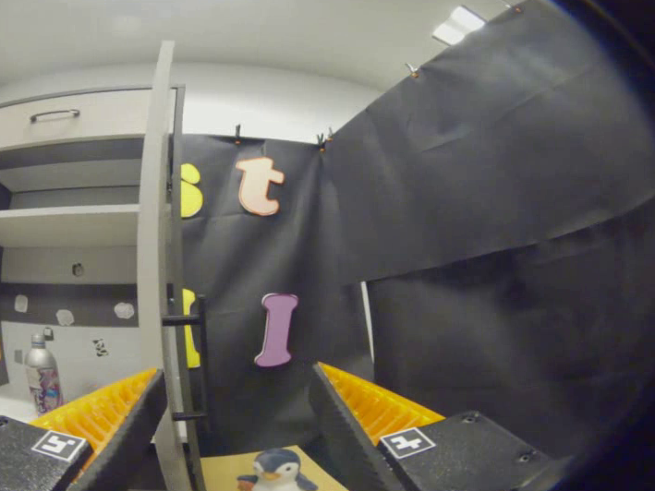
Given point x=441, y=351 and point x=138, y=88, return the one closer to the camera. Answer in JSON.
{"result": "point x=138, y=88"}
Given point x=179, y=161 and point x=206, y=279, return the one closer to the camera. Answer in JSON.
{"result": "point x=179, y=161"}
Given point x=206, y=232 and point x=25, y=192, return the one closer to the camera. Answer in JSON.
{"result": "point x=25, y=192"}
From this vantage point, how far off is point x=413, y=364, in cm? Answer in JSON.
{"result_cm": 78.6}
